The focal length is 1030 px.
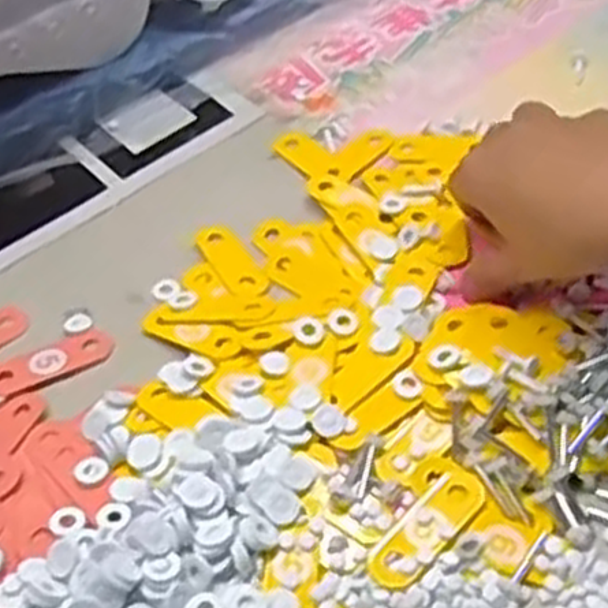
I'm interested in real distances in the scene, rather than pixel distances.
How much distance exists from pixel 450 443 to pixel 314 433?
0.063 m

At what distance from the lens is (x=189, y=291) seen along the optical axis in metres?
0.568

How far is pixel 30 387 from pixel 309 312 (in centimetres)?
15.1

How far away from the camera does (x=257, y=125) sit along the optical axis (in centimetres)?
67.1

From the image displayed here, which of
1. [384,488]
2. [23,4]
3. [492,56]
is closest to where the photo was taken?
[384,488]

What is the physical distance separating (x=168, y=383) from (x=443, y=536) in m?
0.162

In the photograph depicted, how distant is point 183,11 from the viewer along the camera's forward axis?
2.318 feet

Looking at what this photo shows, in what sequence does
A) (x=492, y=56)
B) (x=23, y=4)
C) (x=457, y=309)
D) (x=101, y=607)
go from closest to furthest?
(x=101, y=607)
(x=457, y=309)
(x=23, y=4)
(x=492, y=56)

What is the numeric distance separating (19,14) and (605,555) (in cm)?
46.1

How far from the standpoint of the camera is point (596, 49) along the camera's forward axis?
2.246ft

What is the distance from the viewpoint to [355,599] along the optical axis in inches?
17.08

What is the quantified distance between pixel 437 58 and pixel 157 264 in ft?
0.831

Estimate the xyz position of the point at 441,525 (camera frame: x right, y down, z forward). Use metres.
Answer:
(0.060, 0.096, 0.449)

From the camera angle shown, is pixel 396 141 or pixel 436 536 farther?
pixel 396 141

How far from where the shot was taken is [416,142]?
64.4 centimetres

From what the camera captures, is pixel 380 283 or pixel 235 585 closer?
pixel 235 585

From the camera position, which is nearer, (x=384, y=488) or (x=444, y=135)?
(x=384, y=488)

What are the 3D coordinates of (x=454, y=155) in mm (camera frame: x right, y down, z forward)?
(93, -92, 630)

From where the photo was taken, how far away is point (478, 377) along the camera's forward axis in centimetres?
48.4

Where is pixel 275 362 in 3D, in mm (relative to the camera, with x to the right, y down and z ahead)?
(-14, 30, 520)

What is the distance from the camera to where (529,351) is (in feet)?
1.629

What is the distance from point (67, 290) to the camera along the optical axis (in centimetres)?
58.5

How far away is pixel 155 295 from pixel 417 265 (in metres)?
0.147
